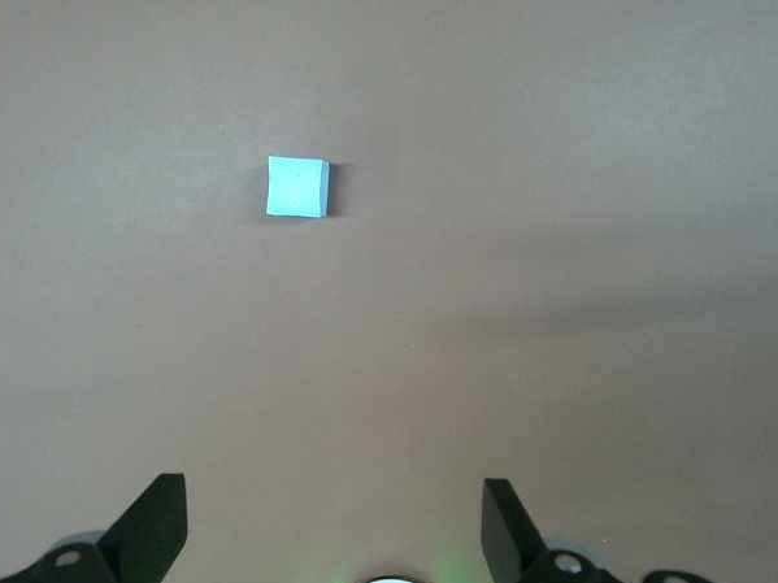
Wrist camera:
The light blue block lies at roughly 540 millimeters from the camera.
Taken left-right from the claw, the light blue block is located 64 millimeters to the left.
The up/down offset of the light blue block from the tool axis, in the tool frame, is 161 millimeters up.
